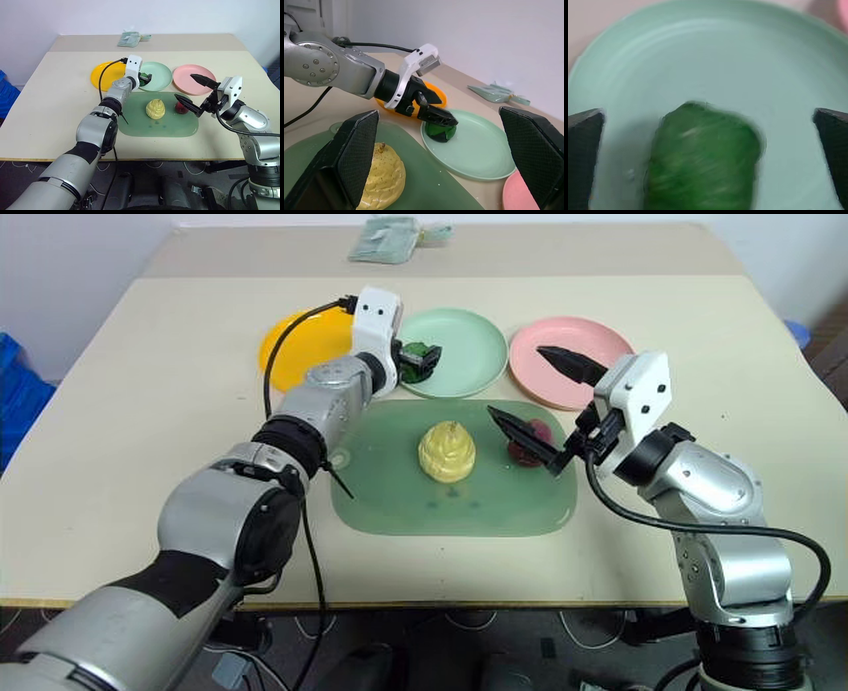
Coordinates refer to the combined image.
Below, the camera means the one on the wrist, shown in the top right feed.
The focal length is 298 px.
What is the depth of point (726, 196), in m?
0.104
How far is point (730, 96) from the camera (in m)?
0.187
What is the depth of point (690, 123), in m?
0.116
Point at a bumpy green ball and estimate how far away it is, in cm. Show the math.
Location: (701, 190)
Edge pixels: (645, 171), (754, 190)
Apparent size = √((754 − 645)² + (190 − 171)²) = 111 px
Real size ≈ 4.1 cm
Distance from the camera = focal length × real size / apparent size = 298 × 4.1 / 111 = 11.0 cm
